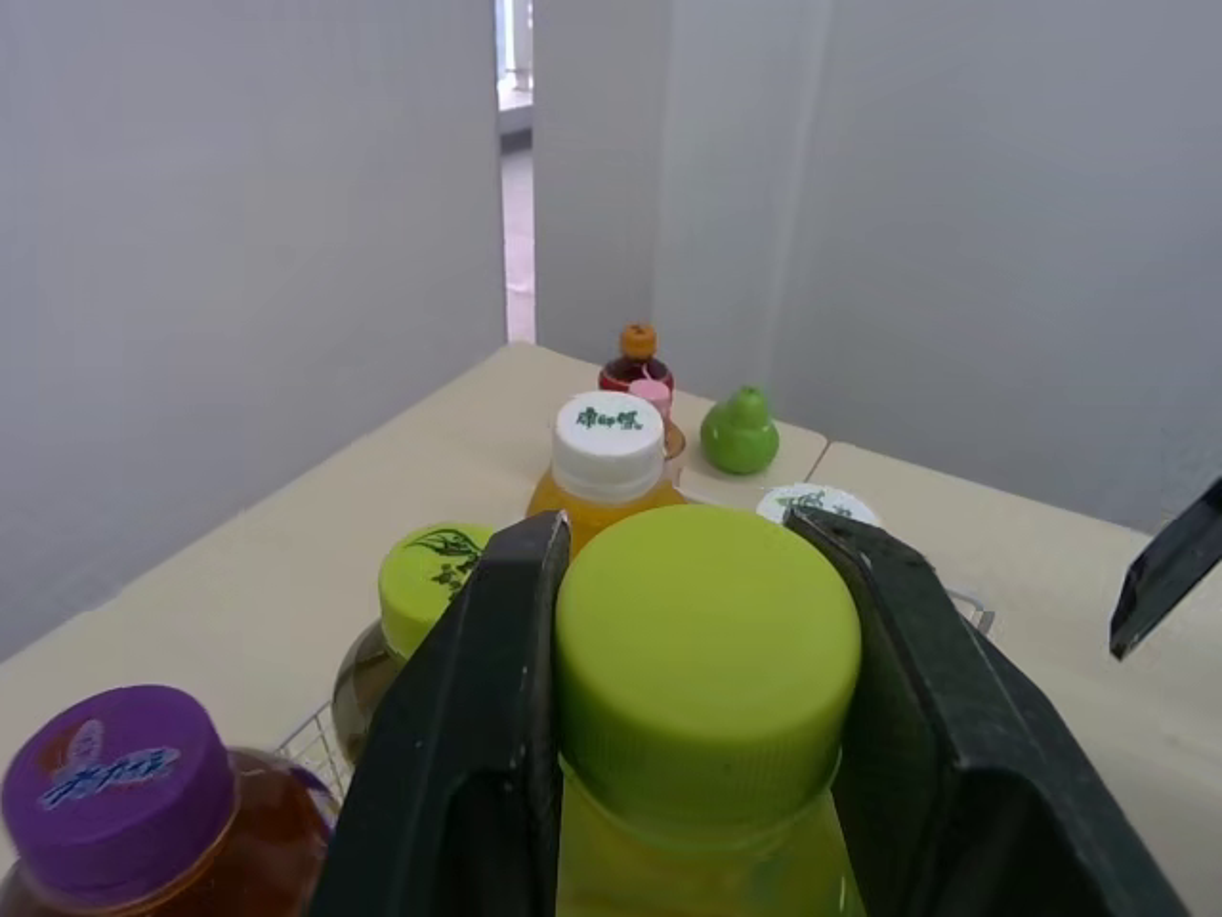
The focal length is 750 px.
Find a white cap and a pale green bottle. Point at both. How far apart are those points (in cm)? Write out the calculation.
White cap: pixel (608, 438), depth ≈ 19.8 cm
Pale green bottle: pixel (711, 639), depth ≈ 7.1 cm
Difference across the image ≈ 2.5 cm
Depth difference = 19.8 - 7.1 = 12.7 cm
Total distance = √(difference across the image² + depth difference²) = √(2.5² + 12.7²) = 12.9 cm
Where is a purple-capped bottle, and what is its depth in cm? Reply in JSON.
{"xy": [134, 812], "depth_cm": 11.9}
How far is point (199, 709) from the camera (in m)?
0.136
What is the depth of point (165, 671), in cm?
50.2
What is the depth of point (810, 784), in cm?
7.0
